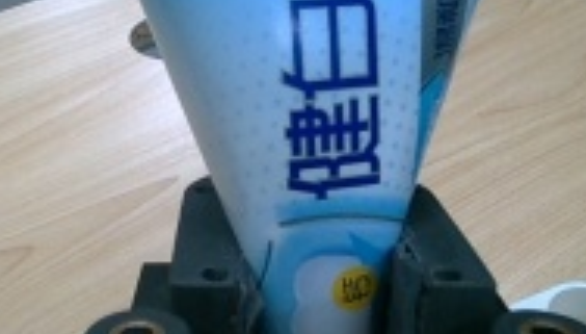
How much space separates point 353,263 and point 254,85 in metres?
0.023

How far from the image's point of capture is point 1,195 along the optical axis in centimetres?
29.1

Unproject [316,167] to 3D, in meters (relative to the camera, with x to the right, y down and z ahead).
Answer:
(0.002, 0.000, 0.073)

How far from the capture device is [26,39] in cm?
38.4

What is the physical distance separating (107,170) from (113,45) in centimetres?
10.7

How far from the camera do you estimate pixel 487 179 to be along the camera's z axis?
32.4 centimetres

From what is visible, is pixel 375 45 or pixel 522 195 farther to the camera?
pixel 522 195

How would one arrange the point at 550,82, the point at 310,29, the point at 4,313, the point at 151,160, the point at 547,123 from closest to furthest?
the point at 310,29 < the point at 4,313 < the point at 151,160 < the point at 547,123 < the point at 550,82

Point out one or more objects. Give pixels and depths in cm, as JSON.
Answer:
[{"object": "blue-and-white toothpaste tube", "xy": [307, 51], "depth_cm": 7.0}]

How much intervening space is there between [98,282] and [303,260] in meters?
0.203

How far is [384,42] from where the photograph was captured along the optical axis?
0.071m

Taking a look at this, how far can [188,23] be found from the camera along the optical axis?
7.1cm

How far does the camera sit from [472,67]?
39.4 cm

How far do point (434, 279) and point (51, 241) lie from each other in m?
0.231

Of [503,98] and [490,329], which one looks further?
[503,98]

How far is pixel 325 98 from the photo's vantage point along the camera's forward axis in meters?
0.071

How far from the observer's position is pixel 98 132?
1.071ft

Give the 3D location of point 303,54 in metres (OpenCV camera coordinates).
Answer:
(0.001, -0.011, 0.070)
